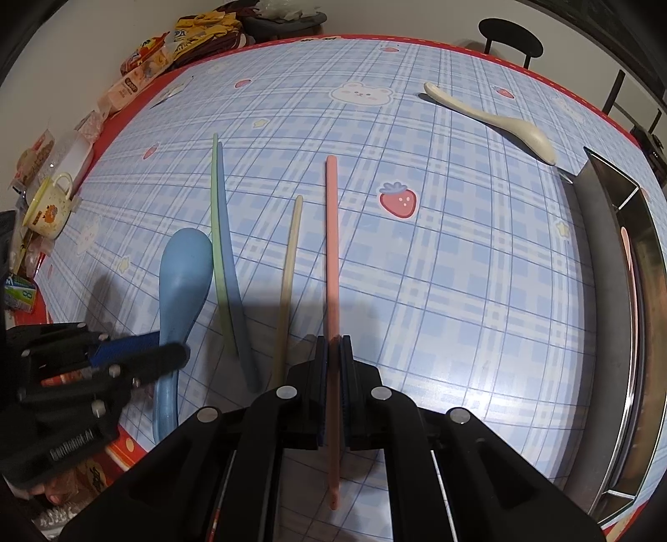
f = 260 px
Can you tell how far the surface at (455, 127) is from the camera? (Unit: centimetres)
18.0cm
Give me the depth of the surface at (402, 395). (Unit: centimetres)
7.8cm
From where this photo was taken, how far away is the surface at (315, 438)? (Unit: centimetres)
6.5cm
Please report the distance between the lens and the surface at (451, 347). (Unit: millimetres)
121mm
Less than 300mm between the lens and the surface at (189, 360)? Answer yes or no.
Yes
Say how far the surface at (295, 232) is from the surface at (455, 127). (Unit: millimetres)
169mm
